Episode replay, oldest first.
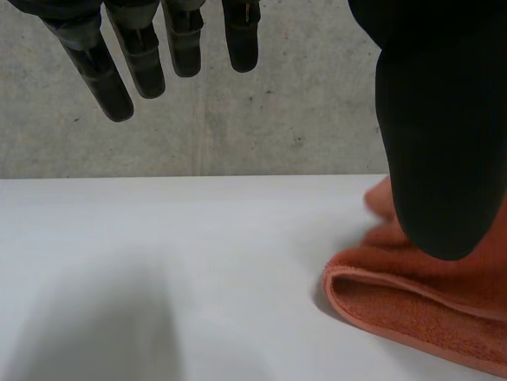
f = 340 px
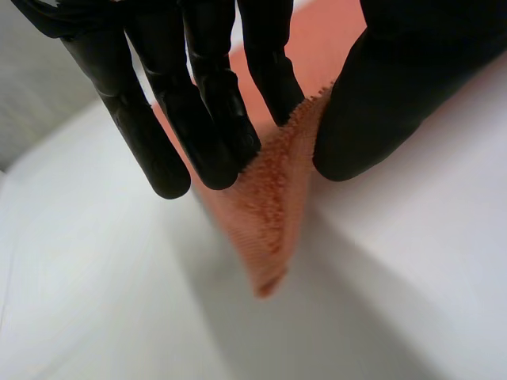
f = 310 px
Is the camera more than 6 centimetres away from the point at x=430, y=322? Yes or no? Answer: yes
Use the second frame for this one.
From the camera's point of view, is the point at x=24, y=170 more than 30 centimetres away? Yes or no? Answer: yes
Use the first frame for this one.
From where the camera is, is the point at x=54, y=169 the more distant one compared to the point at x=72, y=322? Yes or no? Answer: yes
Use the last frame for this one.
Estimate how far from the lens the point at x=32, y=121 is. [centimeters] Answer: Somewhere near 58.8 centimetres.
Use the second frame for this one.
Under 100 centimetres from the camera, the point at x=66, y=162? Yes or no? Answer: yes
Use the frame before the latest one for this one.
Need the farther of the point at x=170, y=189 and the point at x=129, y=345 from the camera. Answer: The point at x=170, y=189 is more distant.
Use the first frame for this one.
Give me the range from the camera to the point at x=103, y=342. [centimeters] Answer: Depth: 24.1 centimetres.
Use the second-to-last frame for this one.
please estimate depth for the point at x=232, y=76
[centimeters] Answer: Somewhere near 63.7 centimetres.
